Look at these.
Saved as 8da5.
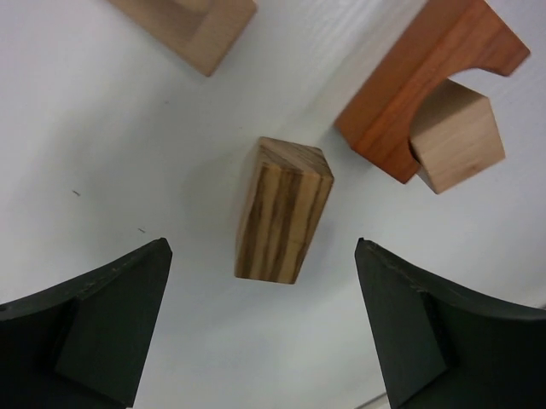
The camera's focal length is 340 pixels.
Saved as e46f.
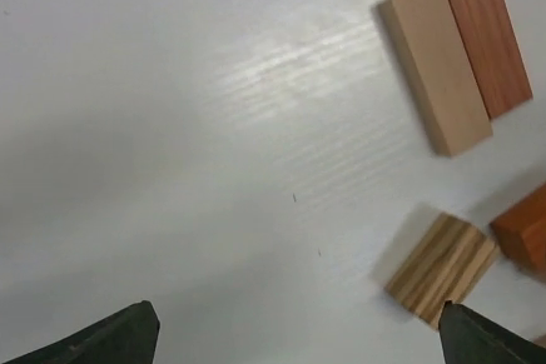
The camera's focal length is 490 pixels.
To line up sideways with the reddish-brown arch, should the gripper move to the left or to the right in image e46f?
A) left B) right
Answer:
B) right
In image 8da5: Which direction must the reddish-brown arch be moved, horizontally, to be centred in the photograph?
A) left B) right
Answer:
A) left
